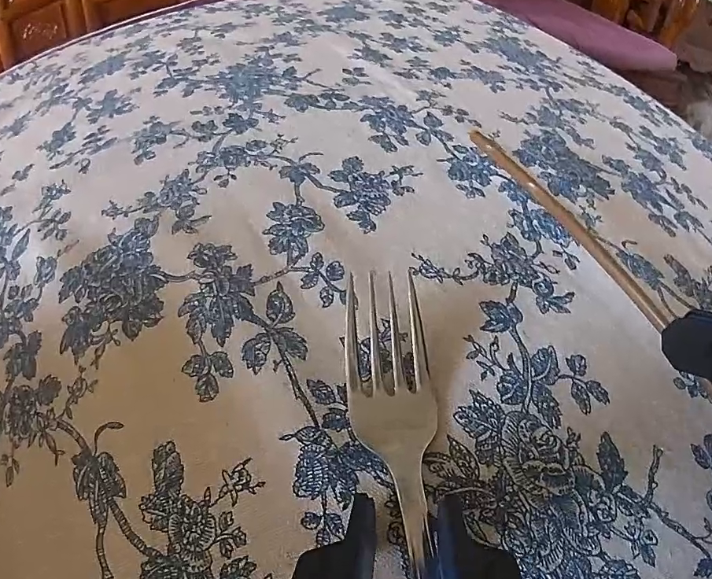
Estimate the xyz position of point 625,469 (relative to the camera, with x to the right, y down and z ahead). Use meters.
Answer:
(0.086, 0.055, 0.129)

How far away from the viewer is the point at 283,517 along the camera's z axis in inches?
4.76

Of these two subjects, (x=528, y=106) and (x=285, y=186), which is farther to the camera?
(x=528, y=106)

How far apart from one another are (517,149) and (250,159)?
142 mm

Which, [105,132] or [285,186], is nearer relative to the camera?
[285,186]

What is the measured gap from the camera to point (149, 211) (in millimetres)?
211

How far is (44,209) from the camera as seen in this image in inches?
8.68

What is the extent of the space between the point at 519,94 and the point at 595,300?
0.647 ft

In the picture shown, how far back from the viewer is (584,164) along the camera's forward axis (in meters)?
0.25

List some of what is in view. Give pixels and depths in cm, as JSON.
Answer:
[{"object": "fork", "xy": [400, 406], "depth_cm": 14.4}]

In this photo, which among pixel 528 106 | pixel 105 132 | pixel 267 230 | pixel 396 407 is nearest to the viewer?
pixel 396 407

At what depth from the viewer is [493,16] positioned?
1.542 ft

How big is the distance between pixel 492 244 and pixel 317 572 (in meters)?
0.15

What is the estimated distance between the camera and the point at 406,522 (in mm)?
118

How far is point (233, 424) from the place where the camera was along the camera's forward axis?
0.460 feet

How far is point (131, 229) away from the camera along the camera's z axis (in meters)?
0.20

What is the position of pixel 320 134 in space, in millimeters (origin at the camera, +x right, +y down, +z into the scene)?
(-20, -85, 254)

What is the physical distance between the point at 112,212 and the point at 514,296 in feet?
0.61
